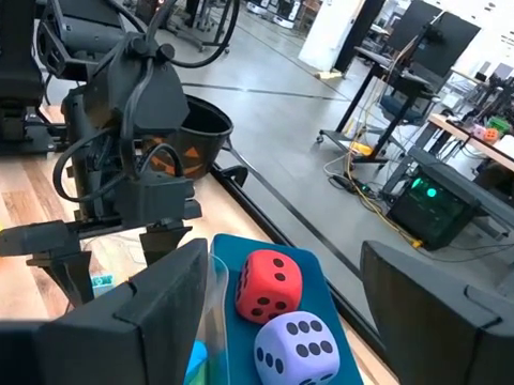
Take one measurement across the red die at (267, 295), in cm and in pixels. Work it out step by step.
Physical size ≈ 10.6 cm
Edge pixels: (261, 323), (278, 253)
Size in pixels = √((278 − 261)² + (323 − 253)²) = 72 px
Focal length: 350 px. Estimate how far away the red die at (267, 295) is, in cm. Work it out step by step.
Depth = focal length × physical size / size in pixels = 350 × 10.6 / 72 = 51.5 cm
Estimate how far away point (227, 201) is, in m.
0.745
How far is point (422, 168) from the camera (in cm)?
295.3
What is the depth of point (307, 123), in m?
4.362
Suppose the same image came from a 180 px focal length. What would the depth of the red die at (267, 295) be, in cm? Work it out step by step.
Depth = focal length × physical size / size in pixels = 180 × 10.6 / 72 = 26.5 cm
